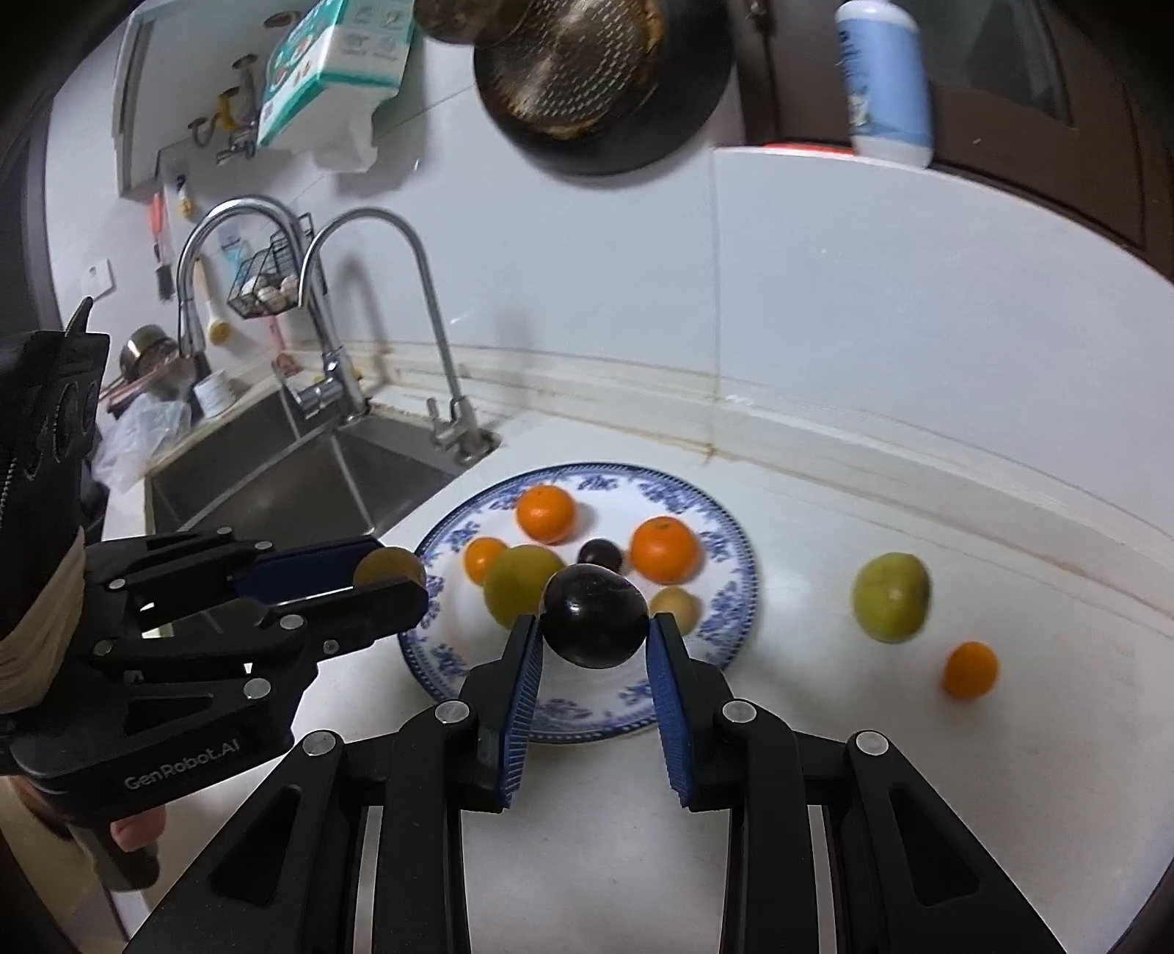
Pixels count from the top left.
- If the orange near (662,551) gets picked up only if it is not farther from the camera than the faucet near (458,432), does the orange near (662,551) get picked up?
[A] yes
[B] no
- A
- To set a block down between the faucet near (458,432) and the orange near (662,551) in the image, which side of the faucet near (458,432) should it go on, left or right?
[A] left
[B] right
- B
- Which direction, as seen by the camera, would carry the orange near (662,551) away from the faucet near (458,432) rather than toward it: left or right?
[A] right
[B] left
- A
